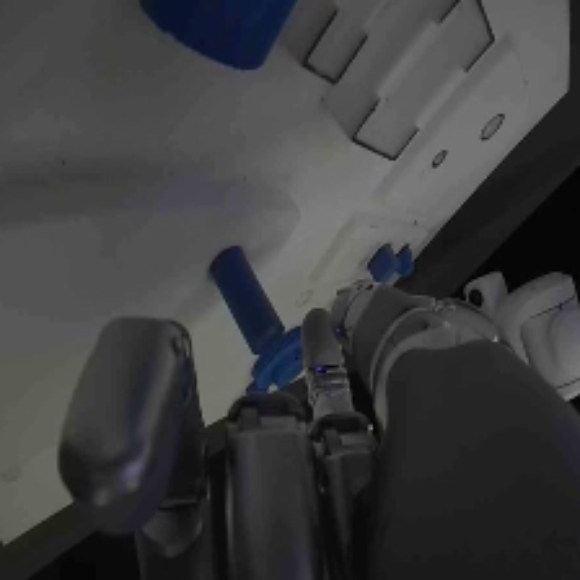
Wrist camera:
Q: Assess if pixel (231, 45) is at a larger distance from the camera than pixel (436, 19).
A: Nope.
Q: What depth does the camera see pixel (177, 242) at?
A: Approx. 138 millimeters.
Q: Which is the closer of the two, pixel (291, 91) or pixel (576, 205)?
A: Pixel (291, 91).
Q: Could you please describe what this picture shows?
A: A dim close-up view shows dark robotic fingers near a blue rod-shaped part above a pale board with raised shapes and holes, with other blue parts nearby.
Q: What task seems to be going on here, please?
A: Handling parts on a board
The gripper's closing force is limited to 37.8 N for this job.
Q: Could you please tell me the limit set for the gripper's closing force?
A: 37.8 N
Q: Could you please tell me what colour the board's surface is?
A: Pale grey or off-white
